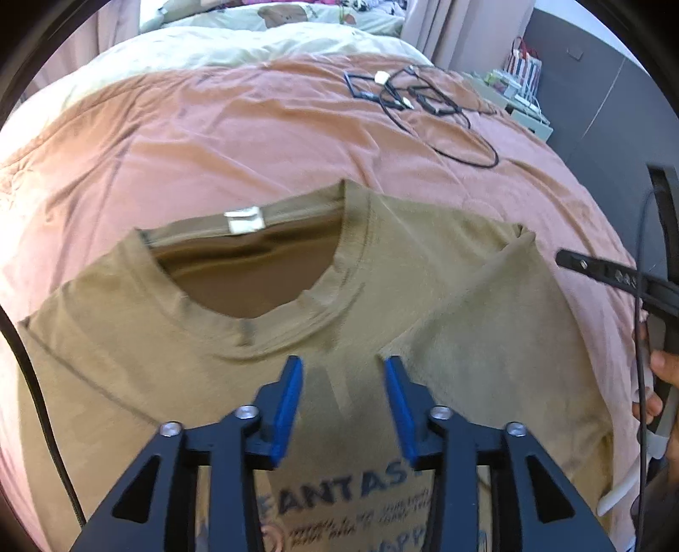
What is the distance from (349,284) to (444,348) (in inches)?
2.83

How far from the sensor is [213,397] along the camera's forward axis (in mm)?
121

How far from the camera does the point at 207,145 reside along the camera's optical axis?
0.713ft

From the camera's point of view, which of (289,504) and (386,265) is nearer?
(289,504)

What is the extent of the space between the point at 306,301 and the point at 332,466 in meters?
0.096

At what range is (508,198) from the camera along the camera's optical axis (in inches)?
9.72

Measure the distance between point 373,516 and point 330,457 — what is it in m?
0.043

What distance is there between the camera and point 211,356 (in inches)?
5.17

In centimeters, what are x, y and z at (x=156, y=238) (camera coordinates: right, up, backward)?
(-13.6, 4.1, -15.6)

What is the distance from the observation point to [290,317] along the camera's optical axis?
0.148 m

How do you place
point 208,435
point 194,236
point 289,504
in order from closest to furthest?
point 208,435 → point 289,504 → point 194,236

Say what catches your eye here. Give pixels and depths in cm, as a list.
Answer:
- white label [242,220]: 17.3 cm
- olive t-shirt [212,361]: 13.0 cm

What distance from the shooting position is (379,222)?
18.4 centimetres

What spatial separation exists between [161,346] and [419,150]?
12.02 inches

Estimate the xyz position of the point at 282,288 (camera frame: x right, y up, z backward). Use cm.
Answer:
(-3.5, 0.3, -15.7)

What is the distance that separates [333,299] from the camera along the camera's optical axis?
15.7 cm

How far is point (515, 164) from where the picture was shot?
28.9 centimetres

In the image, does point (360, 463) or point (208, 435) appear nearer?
point (208, 435)
